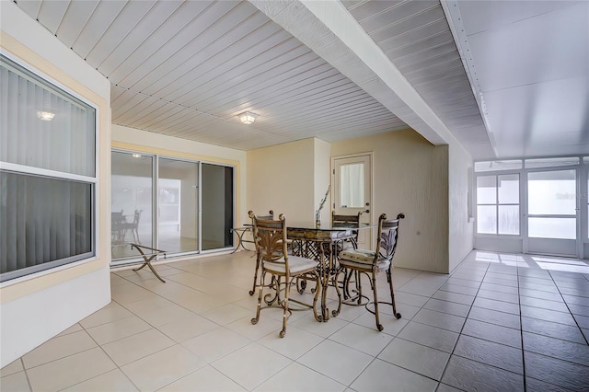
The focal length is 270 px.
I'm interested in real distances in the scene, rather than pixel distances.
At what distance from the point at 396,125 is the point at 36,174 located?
4.60 m

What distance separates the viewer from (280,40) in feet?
7.23

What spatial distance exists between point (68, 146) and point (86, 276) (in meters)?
1.26

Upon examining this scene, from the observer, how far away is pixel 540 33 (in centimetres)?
196

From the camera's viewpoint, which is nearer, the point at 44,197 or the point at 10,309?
the point at 10,309

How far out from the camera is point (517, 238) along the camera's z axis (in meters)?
6.50

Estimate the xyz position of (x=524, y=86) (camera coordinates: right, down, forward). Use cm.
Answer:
(244, -117, 283)

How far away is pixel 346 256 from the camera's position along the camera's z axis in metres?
2.68

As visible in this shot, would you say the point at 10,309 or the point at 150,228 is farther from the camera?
the point at 150,228

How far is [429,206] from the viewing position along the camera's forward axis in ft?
14.8

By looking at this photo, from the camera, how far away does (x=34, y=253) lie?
6.99 ft

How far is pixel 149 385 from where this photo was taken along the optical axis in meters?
1.62

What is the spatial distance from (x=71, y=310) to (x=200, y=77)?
2575 mm

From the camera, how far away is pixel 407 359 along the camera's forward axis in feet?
6.31

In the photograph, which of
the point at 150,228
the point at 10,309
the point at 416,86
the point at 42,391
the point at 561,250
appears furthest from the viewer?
the point at 561,250

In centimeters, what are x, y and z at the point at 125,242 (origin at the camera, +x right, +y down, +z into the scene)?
(-303, 83, 476)

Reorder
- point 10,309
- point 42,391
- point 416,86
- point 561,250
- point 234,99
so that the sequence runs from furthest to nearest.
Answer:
point 561,250 → point 234,99 → point 416,86 → point 10,309 → point 42,391

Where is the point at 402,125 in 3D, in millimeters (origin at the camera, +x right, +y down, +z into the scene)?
(1851, -1205, 4551)

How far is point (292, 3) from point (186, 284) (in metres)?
3.58

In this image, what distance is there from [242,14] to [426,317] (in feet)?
10.3

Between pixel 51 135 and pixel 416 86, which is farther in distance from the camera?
pixel 416 86

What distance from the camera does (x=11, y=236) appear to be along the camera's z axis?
195 cm

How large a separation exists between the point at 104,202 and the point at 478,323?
13.0ft
